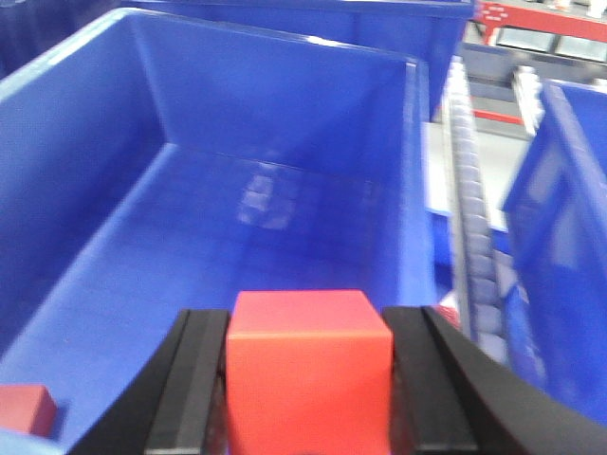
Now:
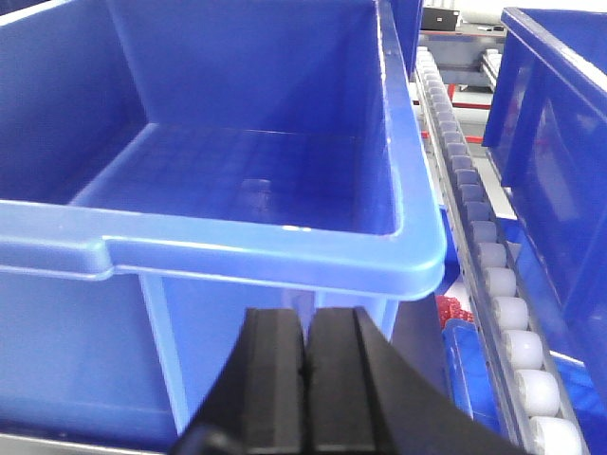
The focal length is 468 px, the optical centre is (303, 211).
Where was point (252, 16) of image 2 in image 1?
[281, 59]
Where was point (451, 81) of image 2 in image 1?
[480, 93]
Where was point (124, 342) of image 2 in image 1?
out of view
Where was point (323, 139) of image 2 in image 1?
[340, 183]
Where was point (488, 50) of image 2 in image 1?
[521, 67]
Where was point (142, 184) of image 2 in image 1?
[158, 227]
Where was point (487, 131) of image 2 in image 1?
[506, 195]
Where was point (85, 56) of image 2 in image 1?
[109, 90]
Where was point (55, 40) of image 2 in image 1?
[79, 84]
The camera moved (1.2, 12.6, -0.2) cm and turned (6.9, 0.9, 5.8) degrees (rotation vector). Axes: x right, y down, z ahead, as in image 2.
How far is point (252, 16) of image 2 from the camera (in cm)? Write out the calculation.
In image 1: (281, 59)
Lens distortion: small
With the camera's turn undone = (281, 59) rotated by (-6.9, -0.9, -5.8) degrees = (262, 122)
Parallax in y = 122 - 16 = 106 px
Pixels from centre = 122 - 211 = -89 px
Depth = (focal length · move down - pixels from centre · move ahead) / parallax = (468 · 12.6 - (-89) · (-0.2)) / 106 = (5896.8 - 17.8) / 106 = 5879 / 106 = 55.5 cm
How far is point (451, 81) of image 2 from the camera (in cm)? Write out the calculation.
In image 1: (480, 93)
Lens distortion: small
With the camera's turn undone = (480, 93) rotated by (-6.9, -0.9, -5.8) degrees = (458, 136)
Parallax in y = 136 - 81 = 55 px
Pixels from centre = 136 - 211 = -75 px
Depth = (focal length · move down - pixels from centre · move ahead) / parallax = (468 · 12.6 - (-75) · (-0.2)) / 55 = (5896.8 - 15) / 55 = 5881.8 / 55 = 106.9 cm
